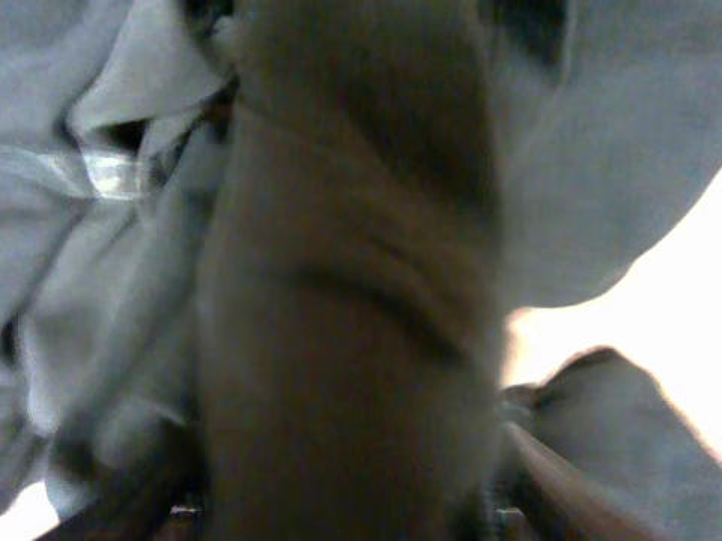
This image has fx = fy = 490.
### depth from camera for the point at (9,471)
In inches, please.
~5 in

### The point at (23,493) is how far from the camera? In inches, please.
~5 in

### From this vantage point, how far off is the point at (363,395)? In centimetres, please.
~8 cm

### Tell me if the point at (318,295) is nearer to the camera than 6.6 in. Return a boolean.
True

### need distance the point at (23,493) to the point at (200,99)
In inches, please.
~5 in

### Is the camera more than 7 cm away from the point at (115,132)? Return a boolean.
True

